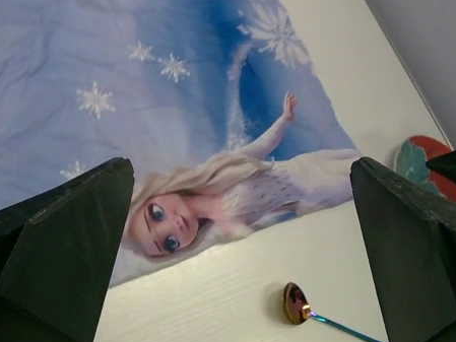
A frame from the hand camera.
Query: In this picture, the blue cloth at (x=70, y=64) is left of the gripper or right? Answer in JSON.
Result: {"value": "left"}
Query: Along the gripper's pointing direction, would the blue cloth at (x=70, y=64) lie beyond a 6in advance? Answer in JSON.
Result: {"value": true}
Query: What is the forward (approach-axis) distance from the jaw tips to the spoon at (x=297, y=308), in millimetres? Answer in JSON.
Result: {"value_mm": 24}
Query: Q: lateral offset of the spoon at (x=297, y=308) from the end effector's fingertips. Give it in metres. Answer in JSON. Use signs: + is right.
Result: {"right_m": 0.047}
